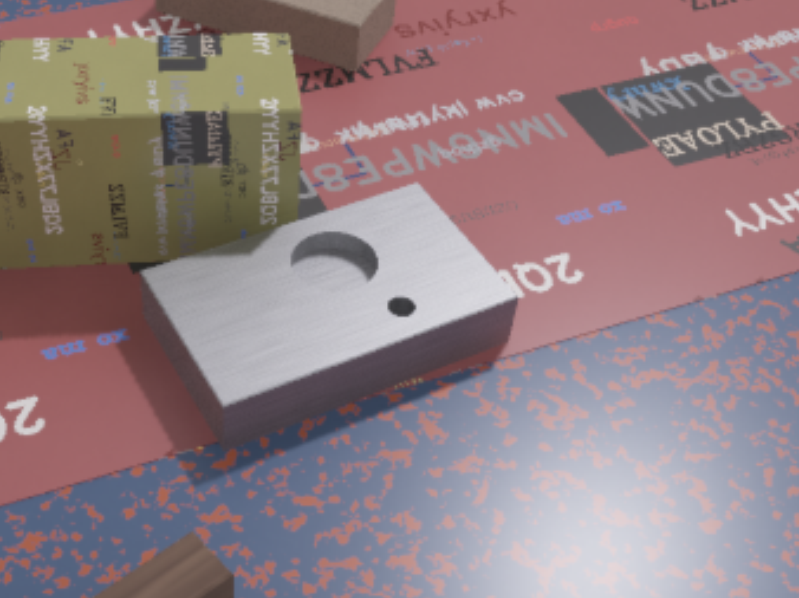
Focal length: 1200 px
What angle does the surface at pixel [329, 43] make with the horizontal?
90°
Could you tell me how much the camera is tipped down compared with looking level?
45°
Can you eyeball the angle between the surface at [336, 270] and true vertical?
90°
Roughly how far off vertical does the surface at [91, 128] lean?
2°
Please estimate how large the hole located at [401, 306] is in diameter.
0.9 centimeters
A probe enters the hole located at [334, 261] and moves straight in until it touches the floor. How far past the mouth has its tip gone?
0.7 centimeters
